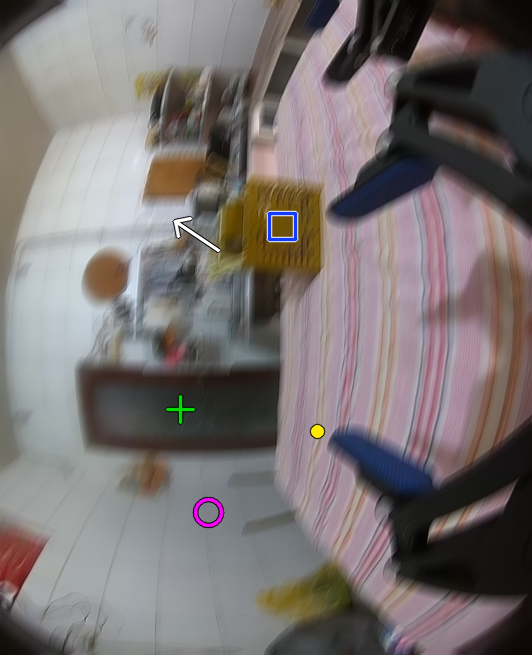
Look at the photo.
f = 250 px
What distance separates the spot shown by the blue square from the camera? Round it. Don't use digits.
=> Thirty-eight centimetres
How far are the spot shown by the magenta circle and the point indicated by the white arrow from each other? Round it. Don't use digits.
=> One hundred ninety-six centimetres
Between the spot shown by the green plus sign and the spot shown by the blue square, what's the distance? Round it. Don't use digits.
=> One hundred fifty-six centimetres
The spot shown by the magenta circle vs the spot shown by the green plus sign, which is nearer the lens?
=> The spot shown by the magenta circle
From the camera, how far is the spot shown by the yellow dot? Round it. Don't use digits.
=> Thirty-eight centimetres
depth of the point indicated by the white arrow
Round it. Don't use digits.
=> One hundred sixty-two centimetres
